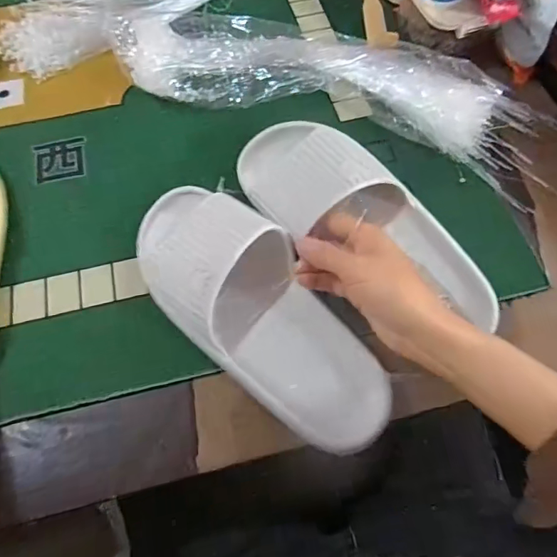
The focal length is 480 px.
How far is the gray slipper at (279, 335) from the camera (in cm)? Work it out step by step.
Opposite edges: (151, 206), (384, 428)
Real size across the view ≈ 27.0 cm
Size in the image = √((384 − 151)² + (428 − 206)²) = 322 px
Distance from the camera = focal length × real size ÷ size in the image = 480 × 27.0 ÷ 322 = 40.2 cm
